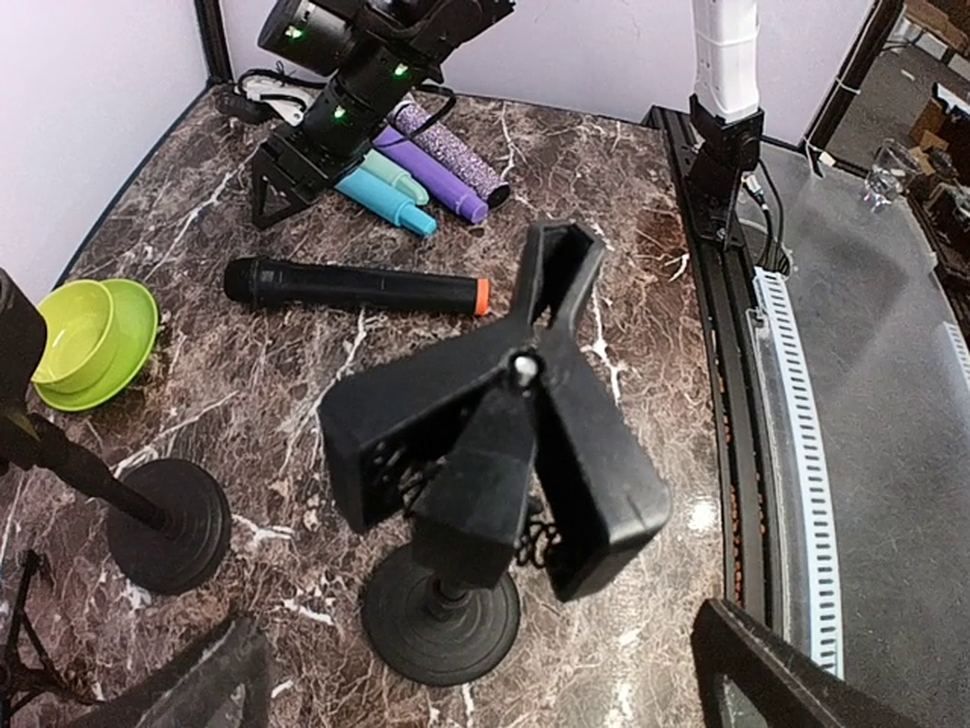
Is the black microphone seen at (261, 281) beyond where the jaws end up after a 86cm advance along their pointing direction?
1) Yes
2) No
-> 2)
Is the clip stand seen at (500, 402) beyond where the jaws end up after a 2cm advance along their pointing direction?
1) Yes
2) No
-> 2)
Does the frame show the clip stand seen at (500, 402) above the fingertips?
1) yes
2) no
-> 1)
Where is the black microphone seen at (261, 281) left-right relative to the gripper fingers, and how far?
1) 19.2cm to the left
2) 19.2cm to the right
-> 1)
